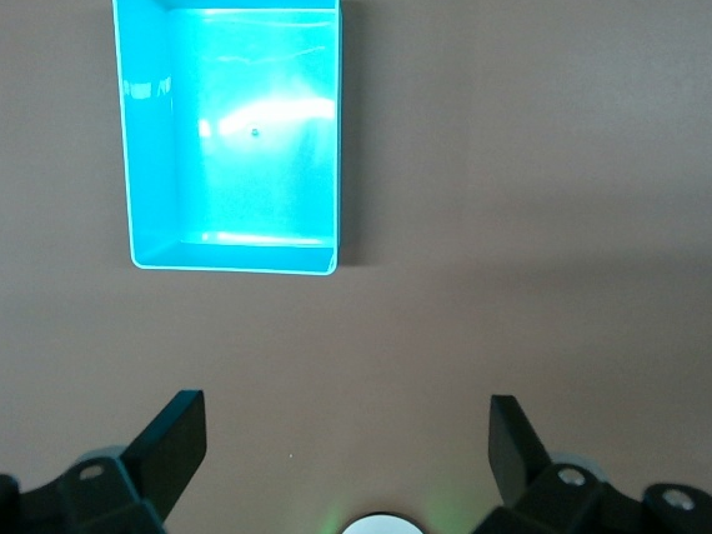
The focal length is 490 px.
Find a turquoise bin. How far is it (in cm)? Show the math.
Location: (229, 55)
Edge pixels: (123, 123), (339, 123)
Size in the image = 339 − 123 = 216 px
Real size ≈ 25.1 cm
Distance = focal length × real size ÷ size in the image = 490 × 25.1 ÷ 216 = 56.9 cm
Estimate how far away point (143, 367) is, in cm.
69.0
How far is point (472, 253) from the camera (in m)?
0.638
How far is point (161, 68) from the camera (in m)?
0.599
